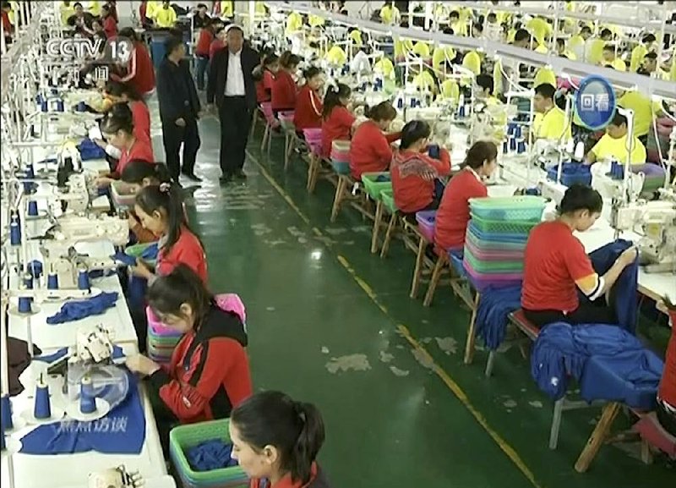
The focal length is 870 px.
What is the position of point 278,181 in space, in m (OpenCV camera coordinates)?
(-0.61, -0.64, 8.97)

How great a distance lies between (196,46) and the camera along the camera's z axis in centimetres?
1382

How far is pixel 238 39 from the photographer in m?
8.45

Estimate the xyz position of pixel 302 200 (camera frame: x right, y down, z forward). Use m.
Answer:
(-0.34, -0.42, 8.33)

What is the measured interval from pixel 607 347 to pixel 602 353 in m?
0.06

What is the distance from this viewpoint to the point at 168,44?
8125 millimetres

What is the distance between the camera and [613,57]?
37.1 ft

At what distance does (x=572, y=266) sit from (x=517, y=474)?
103 centimetres

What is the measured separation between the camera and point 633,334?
4.23m

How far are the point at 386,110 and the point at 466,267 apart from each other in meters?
2.28

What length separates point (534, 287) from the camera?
4387 millimetres

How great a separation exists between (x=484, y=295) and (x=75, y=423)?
2.61 m

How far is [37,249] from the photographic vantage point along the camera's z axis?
167 inches

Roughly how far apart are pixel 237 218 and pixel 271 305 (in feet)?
6.65

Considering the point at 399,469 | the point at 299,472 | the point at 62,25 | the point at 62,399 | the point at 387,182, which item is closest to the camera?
the point at 299,472

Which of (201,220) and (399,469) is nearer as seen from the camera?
(399,469)

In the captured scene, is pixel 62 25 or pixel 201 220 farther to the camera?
pixel 62 25

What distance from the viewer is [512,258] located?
4.82m

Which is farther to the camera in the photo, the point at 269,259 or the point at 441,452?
the point at 269,259

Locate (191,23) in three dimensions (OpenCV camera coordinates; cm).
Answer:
(-266, -400, 1576)

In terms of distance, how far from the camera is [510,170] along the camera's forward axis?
245 inches

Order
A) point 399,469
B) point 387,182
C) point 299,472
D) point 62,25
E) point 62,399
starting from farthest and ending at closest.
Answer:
point 62,25 > point 387,182 > point 399,469 > point 62,399 > point 299,472

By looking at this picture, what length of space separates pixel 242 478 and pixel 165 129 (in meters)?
6.17
